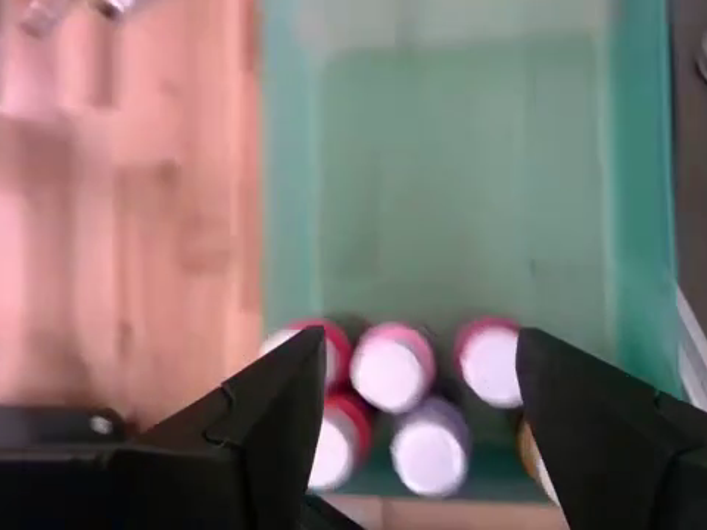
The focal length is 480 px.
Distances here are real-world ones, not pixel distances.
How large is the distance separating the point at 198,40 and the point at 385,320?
220 mm

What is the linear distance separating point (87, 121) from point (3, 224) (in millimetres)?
95

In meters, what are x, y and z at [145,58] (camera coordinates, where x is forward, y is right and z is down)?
(0.325, -0.139, -0.139)

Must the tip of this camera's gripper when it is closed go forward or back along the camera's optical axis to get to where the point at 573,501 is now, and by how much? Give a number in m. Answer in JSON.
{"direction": "back", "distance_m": 0.033}

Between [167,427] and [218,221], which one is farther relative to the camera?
[218,221]

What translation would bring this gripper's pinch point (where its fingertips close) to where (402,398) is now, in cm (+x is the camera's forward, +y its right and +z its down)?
(7.2, 0.4, 3.1)

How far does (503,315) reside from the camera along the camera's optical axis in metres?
0.27

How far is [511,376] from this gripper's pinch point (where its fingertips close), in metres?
0.09

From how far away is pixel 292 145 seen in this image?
302mm

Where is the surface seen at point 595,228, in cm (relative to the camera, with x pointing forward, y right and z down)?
(26.5, 13.8, -2.1)

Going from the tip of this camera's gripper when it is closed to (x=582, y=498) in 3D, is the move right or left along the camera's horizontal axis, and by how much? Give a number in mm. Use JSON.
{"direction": "right", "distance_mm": 21}

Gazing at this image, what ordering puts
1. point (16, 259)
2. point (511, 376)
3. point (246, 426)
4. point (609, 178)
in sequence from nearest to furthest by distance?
1. point (246, 426)
2. point (511, 376)
3. point (609, 178)
4. point (16, 259)

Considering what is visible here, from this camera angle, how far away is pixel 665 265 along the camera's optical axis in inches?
8.19

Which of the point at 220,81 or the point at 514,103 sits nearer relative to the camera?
the point at 514,103

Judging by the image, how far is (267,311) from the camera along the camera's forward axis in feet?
0.99

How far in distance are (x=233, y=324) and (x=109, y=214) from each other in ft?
0.38

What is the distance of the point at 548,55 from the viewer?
0.896 feet

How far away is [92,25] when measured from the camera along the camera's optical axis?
33.3 cm

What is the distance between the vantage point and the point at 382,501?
0.917ft

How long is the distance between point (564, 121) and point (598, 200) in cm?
5.0

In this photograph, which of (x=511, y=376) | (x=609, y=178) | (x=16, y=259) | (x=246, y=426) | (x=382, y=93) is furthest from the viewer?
(x=16, y=259)

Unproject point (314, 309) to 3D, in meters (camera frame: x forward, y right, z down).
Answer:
(0.295, -0.024, 0.028)

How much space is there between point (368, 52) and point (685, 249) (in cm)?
103.2

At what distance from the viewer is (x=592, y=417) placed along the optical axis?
0.07 meters

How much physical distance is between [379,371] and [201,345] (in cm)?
16.5

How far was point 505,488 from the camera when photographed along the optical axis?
0.24 metres

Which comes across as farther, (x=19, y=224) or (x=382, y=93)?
(x=19, y=224)
